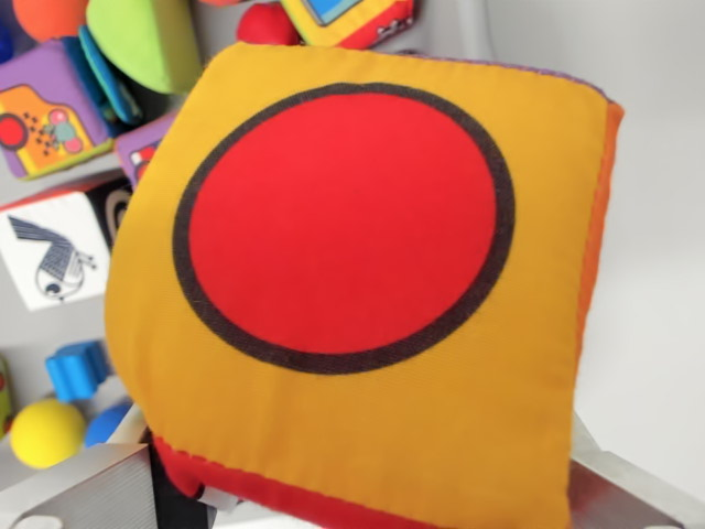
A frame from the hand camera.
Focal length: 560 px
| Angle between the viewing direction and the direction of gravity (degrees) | 18 deg |
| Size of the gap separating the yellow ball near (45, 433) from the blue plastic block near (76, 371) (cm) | 1 cm |
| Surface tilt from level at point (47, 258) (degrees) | 1 deg |
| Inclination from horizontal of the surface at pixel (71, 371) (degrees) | 1 deg |
